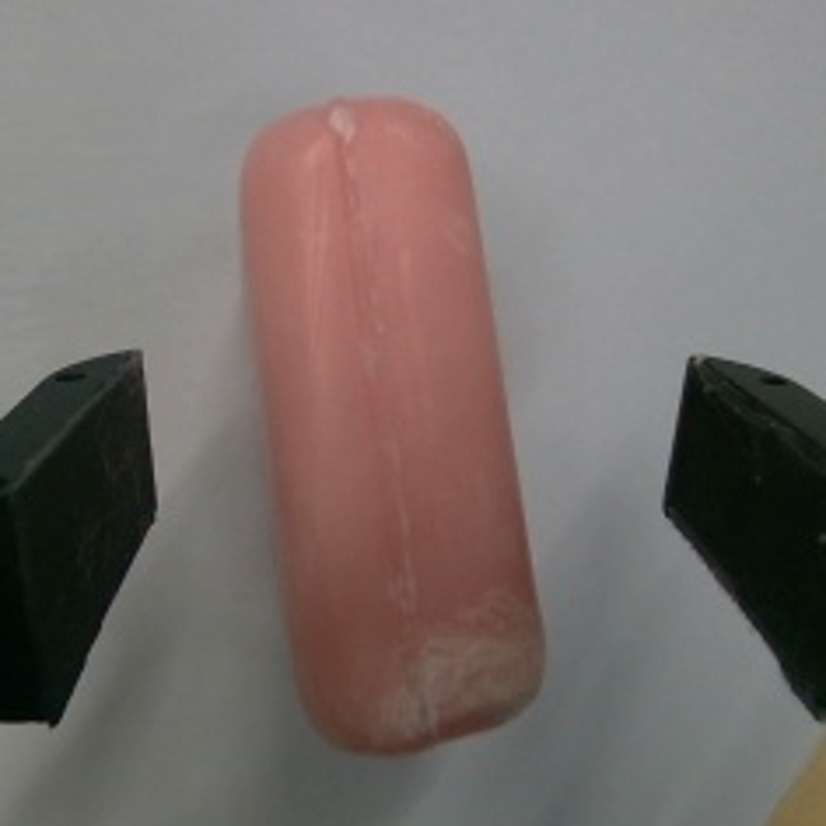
**Question:** how big is the pink sausage lengthwise
1: 41 mm
2: 75 mm
3: 137 mm
**Answer:** 2

**Question:** Let's figure out how wide the pink sausage is.
1: 5 mm
2: 9 mm
3: 29 mm
4: 16 mm
**Answer:** 3

